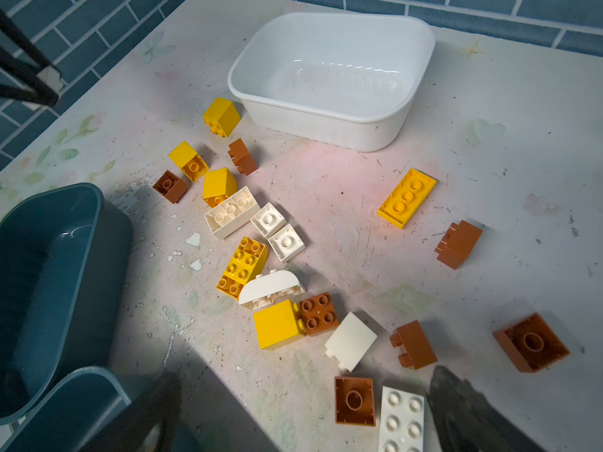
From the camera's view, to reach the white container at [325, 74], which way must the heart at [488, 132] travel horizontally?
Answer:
left
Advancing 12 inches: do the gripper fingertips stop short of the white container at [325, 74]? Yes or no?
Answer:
yes
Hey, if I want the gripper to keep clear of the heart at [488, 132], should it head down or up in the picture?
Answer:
down
